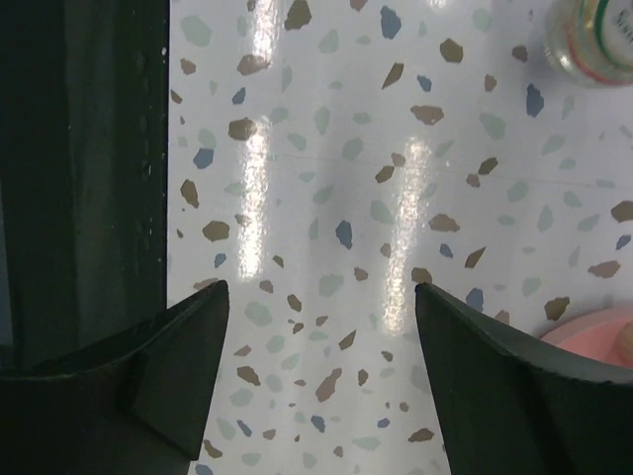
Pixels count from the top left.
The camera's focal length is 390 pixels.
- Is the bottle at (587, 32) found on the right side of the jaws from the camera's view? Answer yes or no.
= yes
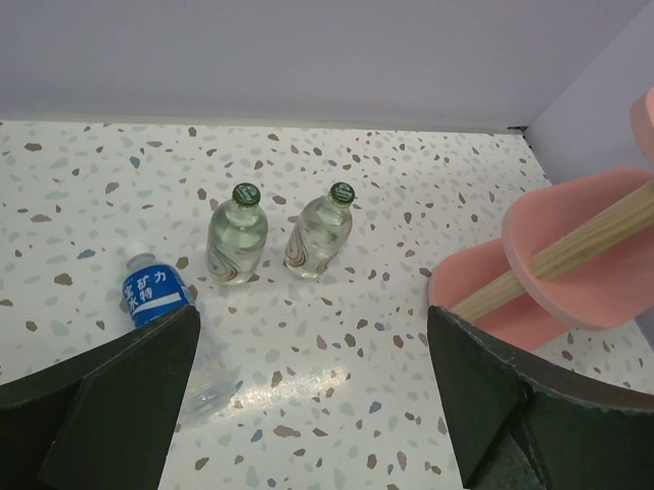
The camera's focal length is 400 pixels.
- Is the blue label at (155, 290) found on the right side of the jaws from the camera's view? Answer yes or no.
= no
